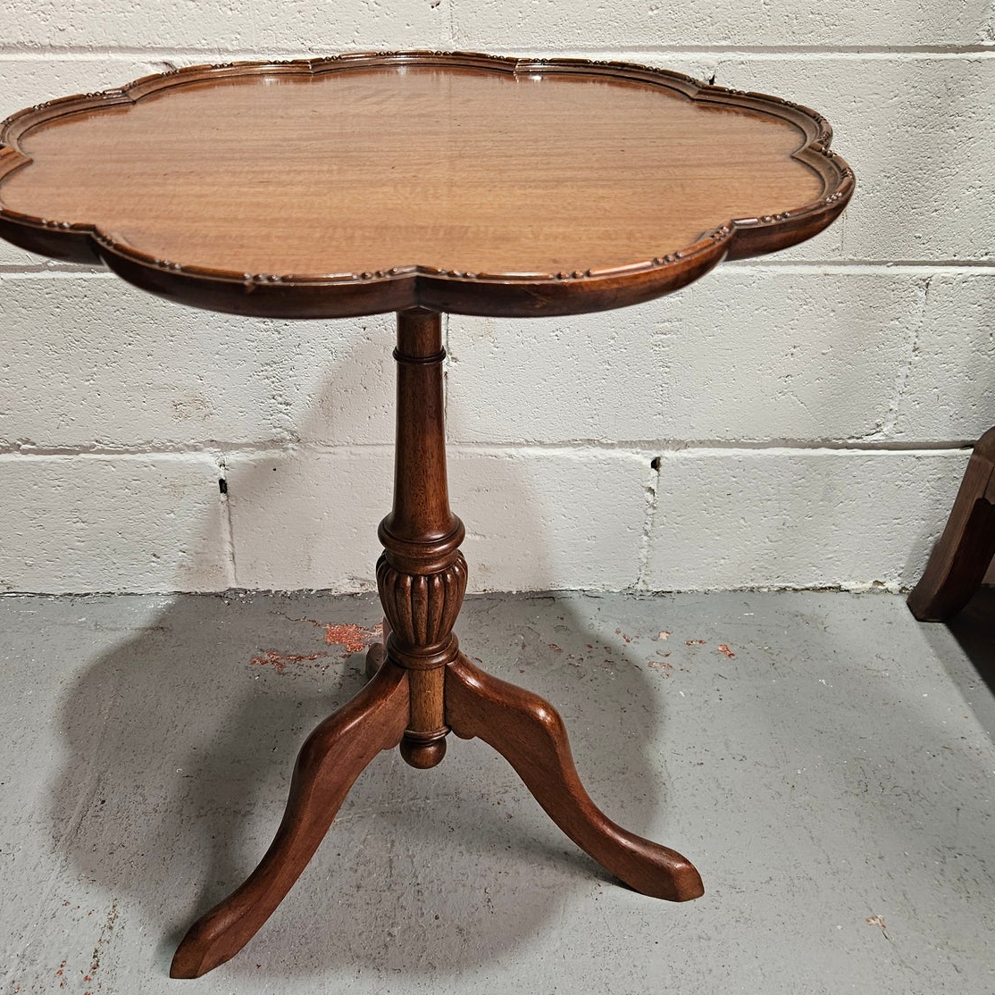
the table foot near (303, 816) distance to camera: 131 cm
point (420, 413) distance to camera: 122 cm
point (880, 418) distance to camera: 166 cm
